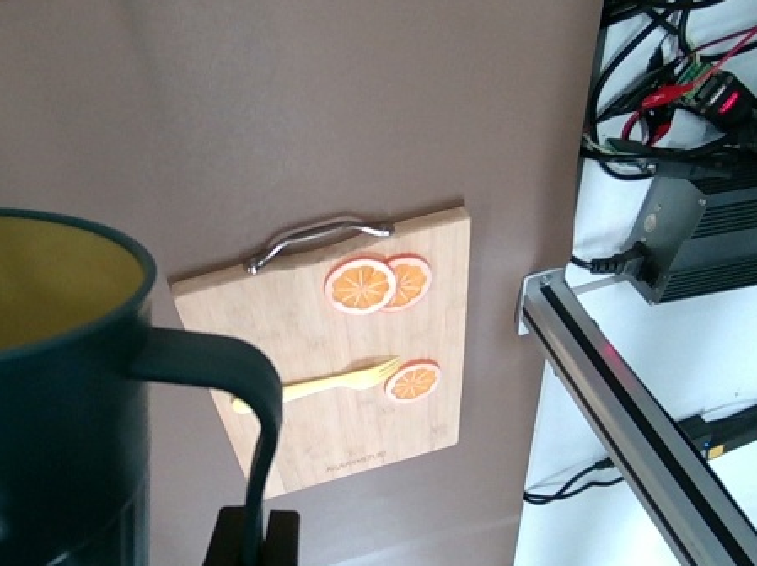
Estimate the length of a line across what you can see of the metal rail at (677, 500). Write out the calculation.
Actual size ~ 5.4 cm
Endpoints: (651, 519), (716, 473)
Apparent size = sqrt((716 - 651)**2 + (519 - 473)**2) = 80 px
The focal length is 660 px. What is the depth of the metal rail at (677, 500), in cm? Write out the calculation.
Depth = focal length * actual size / apparent size = 660 * 5.4 / 80 = 44.6 cm
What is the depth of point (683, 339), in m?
0.744
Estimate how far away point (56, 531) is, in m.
0.120
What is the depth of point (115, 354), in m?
0.114
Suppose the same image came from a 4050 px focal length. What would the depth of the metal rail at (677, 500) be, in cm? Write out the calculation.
Depth = focal length * actual size / apparent size = 4050 * 5.4 / 80 = 273.4 cm
